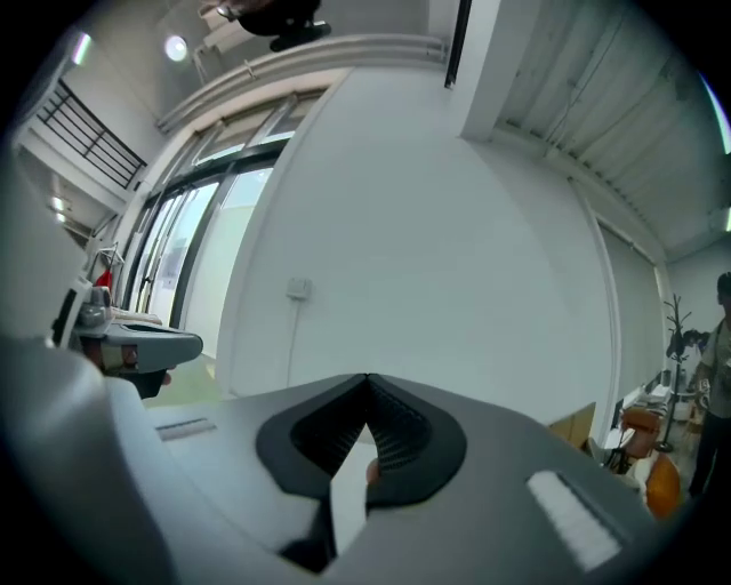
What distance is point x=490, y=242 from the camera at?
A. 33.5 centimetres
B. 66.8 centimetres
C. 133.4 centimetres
B.
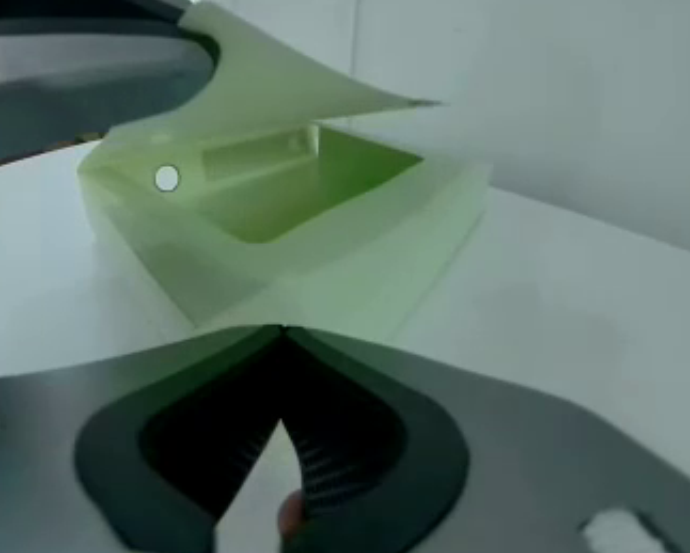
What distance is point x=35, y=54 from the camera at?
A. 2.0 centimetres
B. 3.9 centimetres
B.
